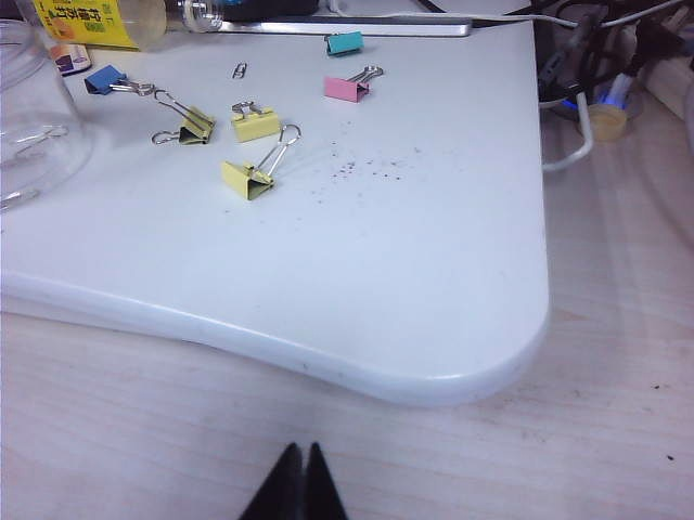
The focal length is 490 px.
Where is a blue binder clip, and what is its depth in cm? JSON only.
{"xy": [350, 42], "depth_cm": 37.1}
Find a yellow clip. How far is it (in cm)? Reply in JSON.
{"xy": [256, 124], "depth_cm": 28.7}
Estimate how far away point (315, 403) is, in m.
0.228
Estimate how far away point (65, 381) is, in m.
0.249
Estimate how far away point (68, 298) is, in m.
0.213
